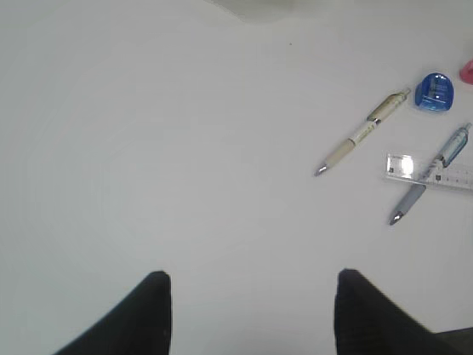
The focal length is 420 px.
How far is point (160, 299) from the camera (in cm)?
10.5
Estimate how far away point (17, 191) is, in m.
0.427
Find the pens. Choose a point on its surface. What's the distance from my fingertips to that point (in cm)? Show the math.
Where the fingertips would meet: at (253, 301), depth ~ 12.0 cm
Pens: at (360, 137), depth ~ 45.2 cm
Forward = object depth - fingertip depth = 45.2 - 12.0 = 33.2 cm
Right of the fingertips ~ 12.1 cm
Down from the fingertips ~ -8.9 cm
Total distance = sqrt(forward**2 + right**2 + down**2) = sqrt(33.2**2 + 12.1**2 + (-8.9)**2) = 36.4 cm
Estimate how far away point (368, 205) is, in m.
0.441
